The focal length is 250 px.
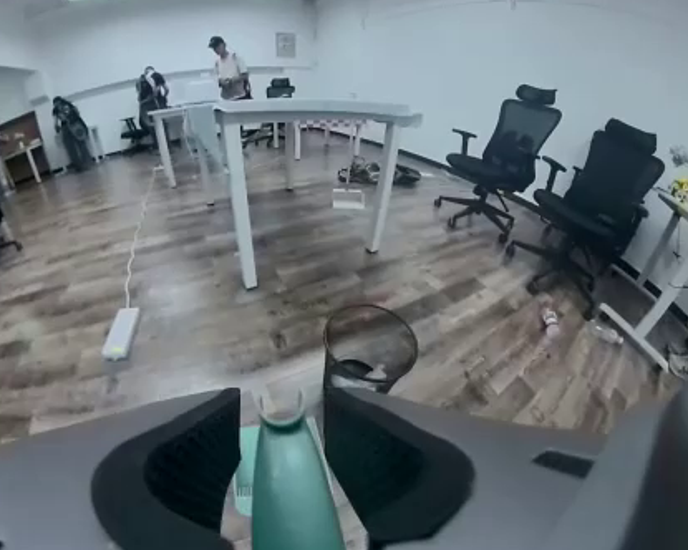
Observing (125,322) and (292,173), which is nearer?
(125,322)

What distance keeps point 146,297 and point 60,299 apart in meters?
0.538

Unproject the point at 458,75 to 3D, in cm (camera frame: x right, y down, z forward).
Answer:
(151.3, -235.4, 251.4)

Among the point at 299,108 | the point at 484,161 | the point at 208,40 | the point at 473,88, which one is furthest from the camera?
the point at 208,40

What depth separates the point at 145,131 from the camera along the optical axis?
3.283 m

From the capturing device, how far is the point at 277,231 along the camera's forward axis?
4.889 ft

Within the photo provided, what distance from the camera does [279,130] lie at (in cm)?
359.4

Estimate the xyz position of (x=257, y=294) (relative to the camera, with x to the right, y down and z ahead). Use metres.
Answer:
(-0.374, 0.087, 1.043)

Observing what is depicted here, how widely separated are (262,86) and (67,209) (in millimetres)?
4490

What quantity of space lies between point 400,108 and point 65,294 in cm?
185.6

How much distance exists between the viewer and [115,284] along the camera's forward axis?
0.915 meters

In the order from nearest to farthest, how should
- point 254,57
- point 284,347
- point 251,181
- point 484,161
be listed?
point 284,347 < point 484,161 < point 251,181 < point 254,57

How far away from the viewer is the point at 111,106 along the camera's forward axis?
2.749 m

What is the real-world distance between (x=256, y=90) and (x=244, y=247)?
17.018ft

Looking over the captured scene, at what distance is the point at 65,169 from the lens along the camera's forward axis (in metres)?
2.626

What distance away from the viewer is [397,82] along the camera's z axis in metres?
3.228

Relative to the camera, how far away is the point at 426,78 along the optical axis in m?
2.853

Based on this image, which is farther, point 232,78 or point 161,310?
point 232,78

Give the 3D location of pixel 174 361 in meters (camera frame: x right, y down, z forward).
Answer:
(-0.573, 0.316, 0.710)

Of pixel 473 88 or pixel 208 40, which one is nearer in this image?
pixel 473 88

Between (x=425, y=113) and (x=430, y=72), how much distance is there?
1.850 feet

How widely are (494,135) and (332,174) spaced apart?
5.111 ft

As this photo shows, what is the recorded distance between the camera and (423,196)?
89.44 inches
